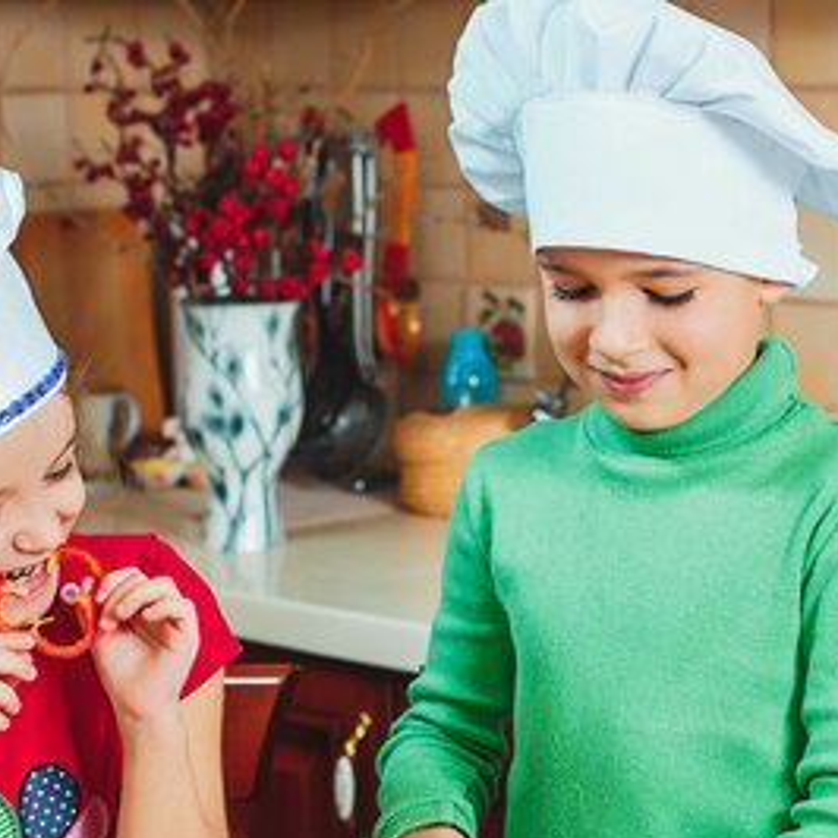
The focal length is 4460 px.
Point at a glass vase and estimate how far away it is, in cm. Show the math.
Position in the image: (241, 414)
Edge pixels: (237, 304), (244, 549)
Apparent span = √((244 − 237)² + (549 − 304)²) = 245 px
Actual span ≈ 22.8 cm
Distance from the camera = focal length × actual span / apparent span = 4460 × 22.8 / 245 = 415.1 cm
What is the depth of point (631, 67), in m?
2.75
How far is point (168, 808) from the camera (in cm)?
280.0
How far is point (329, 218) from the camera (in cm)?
456.3
